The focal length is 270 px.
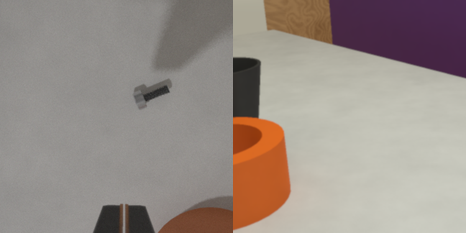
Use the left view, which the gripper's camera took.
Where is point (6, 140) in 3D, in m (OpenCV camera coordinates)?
(-0.096, 0.021, 0.236)

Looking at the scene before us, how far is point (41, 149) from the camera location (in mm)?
238

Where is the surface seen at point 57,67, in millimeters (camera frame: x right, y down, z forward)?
(-48, -39, 217)

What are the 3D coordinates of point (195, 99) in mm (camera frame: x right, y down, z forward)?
(66, -14, 222)

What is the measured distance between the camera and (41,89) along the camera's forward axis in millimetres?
223

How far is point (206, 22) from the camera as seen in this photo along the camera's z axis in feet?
0.67

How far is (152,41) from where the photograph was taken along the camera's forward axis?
0.688 feet

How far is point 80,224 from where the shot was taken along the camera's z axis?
259mm

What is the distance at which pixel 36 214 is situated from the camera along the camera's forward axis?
10.11 inches

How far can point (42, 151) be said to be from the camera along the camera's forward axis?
0.24 m

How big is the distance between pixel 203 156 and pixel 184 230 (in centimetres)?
6.5

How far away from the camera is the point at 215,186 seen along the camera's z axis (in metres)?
0.24

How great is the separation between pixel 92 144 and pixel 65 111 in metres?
0.04

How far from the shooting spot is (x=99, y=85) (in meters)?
0.22

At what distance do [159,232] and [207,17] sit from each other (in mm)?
195
